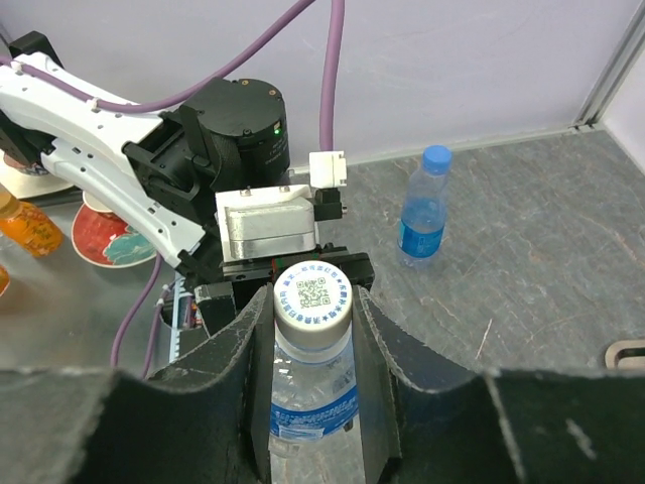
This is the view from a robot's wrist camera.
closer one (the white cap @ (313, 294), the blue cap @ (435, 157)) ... the white cap
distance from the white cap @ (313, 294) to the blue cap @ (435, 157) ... 14 inches
